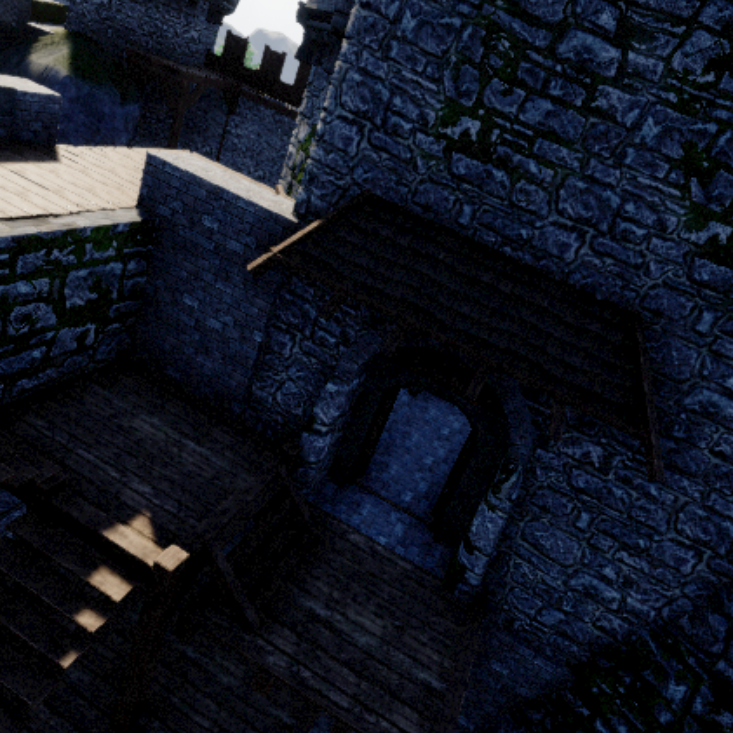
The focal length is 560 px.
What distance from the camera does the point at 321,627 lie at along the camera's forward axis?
8.49m

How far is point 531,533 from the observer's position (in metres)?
9.08

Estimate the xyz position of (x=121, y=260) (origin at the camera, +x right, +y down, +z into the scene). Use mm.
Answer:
(-4061, -1825, 9453)

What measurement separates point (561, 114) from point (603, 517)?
5.92 meters

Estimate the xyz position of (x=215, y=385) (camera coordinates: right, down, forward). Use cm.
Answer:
(-271, 28, 1044)

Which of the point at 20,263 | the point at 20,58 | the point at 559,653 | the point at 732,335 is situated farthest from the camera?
the point at 20,58

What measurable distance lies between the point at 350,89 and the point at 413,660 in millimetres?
8320

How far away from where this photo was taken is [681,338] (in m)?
7.22

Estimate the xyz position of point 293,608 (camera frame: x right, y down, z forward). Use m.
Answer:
(-1.02, 3.43, 8.61)

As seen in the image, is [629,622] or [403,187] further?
[629,622]

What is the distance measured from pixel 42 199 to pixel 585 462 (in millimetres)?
9202

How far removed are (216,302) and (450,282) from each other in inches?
169

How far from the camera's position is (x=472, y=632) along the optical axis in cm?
919

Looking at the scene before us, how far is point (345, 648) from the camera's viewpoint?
27.3 feet

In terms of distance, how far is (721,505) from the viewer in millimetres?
7772

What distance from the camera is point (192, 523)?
823cm

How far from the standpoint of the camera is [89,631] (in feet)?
23.0

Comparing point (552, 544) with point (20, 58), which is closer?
point (552, 544)

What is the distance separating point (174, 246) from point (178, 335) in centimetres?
163

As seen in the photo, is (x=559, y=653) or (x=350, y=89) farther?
(x=559, y=653)

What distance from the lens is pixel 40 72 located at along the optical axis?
68.2 feet

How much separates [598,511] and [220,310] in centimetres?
696

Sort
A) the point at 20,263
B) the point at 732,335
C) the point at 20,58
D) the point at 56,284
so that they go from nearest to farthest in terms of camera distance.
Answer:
the point at 732,335 < the point at 20,263 < the point at 56,284 < the point at 20,58
